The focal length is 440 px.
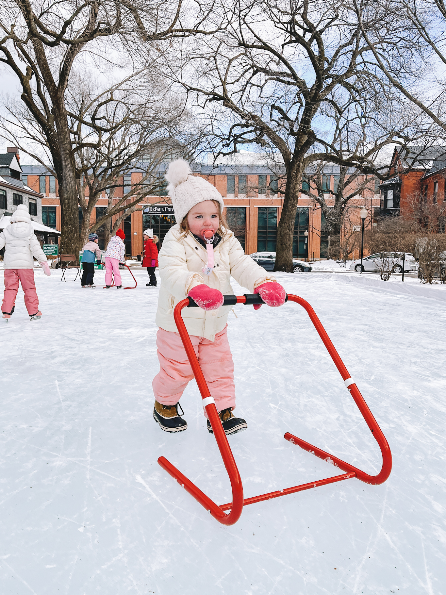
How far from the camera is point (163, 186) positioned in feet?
83.5

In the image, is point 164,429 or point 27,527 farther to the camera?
point 164,429

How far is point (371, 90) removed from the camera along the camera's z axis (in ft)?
41.4

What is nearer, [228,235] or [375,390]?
[228,235]

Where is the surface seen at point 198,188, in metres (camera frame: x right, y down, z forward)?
(-0.13, -0.56, 2.25)

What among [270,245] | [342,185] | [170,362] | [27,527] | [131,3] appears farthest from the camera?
[270,245]

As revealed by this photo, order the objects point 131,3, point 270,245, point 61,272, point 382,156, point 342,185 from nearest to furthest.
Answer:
1. point 131,3
2. point 61,272
3. point 382,156
4. point 342,185
5. point 270,245

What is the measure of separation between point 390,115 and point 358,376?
11.5 meters

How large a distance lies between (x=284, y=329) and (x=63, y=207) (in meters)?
13.5

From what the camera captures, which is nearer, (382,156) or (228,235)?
(228,235)

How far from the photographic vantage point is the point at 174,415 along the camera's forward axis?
8.01ft

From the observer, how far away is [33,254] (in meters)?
6.01

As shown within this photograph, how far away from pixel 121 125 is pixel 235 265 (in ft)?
67.7

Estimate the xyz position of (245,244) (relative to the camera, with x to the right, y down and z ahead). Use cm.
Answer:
(253, -602, 4945)

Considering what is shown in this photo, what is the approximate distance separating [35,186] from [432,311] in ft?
160

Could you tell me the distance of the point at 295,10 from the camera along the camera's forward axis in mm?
13367

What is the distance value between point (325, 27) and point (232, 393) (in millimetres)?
15090

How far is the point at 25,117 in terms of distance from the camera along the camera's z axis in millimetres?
23511

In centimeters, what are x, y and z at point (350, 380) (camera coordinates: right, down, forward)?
(55, 36, 190)

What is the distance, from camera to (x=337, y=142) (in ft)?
61.8

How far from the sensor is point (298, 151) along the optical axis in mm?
16092

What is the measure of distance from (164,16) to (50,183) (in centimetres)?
4131

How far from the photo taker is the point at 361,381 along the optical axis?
340 cm
